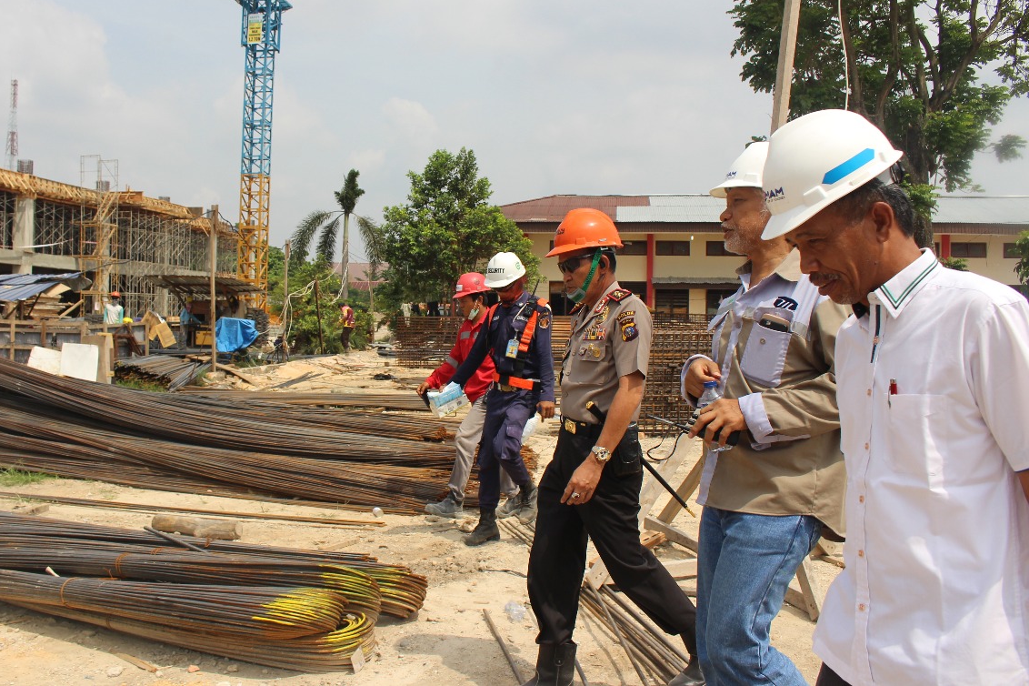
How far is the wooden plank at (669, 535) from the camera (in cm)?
468.4
